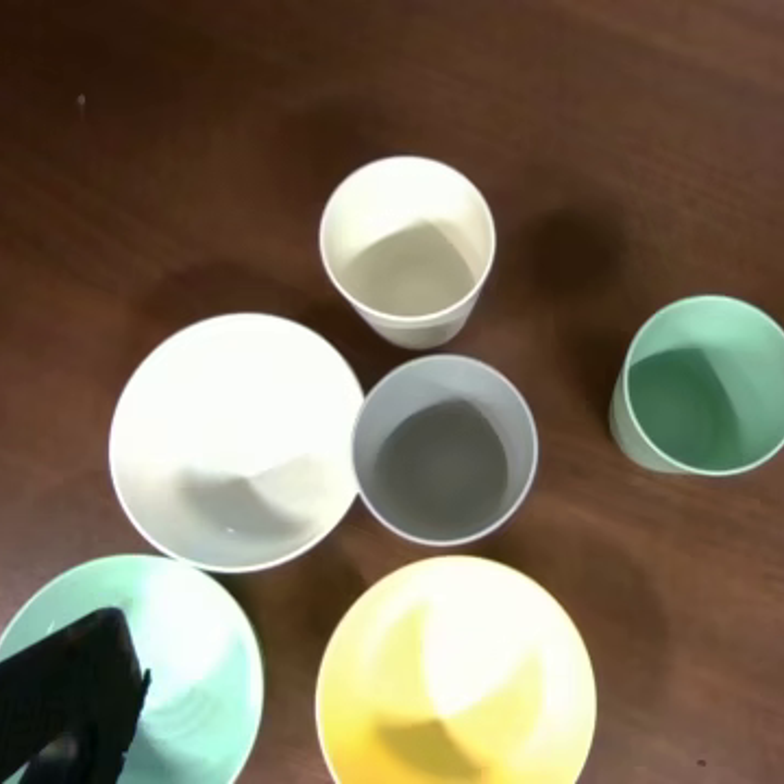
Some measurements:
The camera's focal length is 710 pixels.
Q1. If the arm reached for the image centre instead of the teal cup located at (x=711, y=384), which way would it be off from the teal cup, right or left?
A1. left

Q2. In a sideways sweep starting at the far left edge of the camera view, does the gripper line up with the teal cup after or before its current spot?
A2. after

